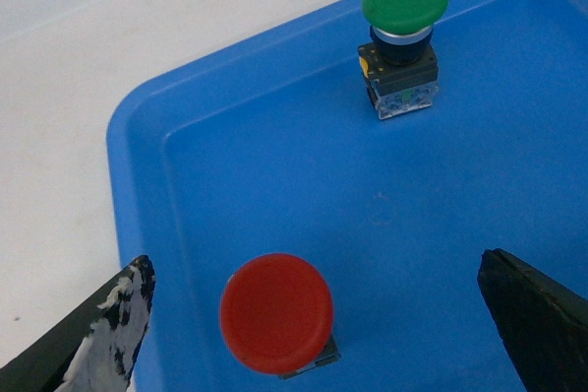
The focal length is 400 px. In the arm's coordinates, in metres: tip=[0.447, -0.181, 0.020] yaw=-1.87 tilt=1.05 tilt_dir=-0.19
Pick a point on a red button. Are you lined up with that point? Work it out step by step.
Red button: pixel (277, 305)
Spot straight below the gripper: (332, 294)
Gap right in the image ≈ -0.018 m
Gap up in the image ≈ -0.002 m
Image right, in the arm's axes = (cos(yaw), sin(yaw)) = (cos(-1.87), sin(-1.87)) = (-0.295, -0.956)
Image up, in the arm's axes = (-sin(yaw), cos(yaw)) = (0.956, -0.295)
Move = gap right · image right + gap up · image up = -0.018 · (-0.295, -0.956) + (-0.002) · (0.956, -0.295) = (0.003, 0.018) m
New position = tip + move = (0.447, -0.181) + (0.003, 0.018) = (0.450, -0.163) m
Distance to move = √(0.003² + 0.018²) = 0.018 m
Lined up (within 0.02 m)? 0.018 < 0.02, so yes
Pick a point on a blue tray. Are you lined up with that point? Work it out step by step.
Blue tray: pixel (255, 151)
Spot straight below the gripper: (332, 294)
Gap right in the image ≈ -0.048 m
Gap up in the image ≈ 0.107 m
Image right, in the arm's axes = (cos(yaw), sin(yaw)) = (cos(-1.87), sin(-1.87)) = (-0.295, -0.956)
Image up, in the arm's axes = (-sin(yaw), cos(yaw)) = (0.956, -0.295)
Move = gap right · image right + gap up · image up = -0.048 · (-0.295, -0.956) + 0.107 · (0.956, -0.295) = (0.116, 0.014) m
New position = tip + move = (0.447, -0.181) + (0.116, 0.014) = (0.563, -0.167) m
Distance to move = √(0.116² + 0.014²) = 0.117 m
Lined up (within 0.02 m)? 0.117 ≥ 0.02, so no
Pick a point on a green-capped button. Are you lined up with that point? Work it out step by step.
Green-capped button: pixel (406, 0)
Spot straight below the gripper: (332, 294)
Gap right in the image ≈ 0.045 m
Gap up in the image ≈ 0.127 m
Image right, in the arm's axes = (cos(yaw), sin(yaw)) = (cos(-1.87), sin(-1.87)) = (-0.295, -0.956)
Image up, in the arm's axes = (-sin(yaw), cos(yaw)) = (0.956, -0.295)
Move = gap right · image right + gap up · image up = 0.045 · (-0.295, -0.956) + 0.127 · (0.956, -0.295) = (0.108, -0.080) m
New position = tip + move = (0.447, -0.181) + (0.108, -0.080) = (0.555, -0.261) m
Distance to move = √(0.108² + (-0.080)²) = 0.134 m
Lined up (within 0.02 m)? 0.134 ≥ 0.02, so no
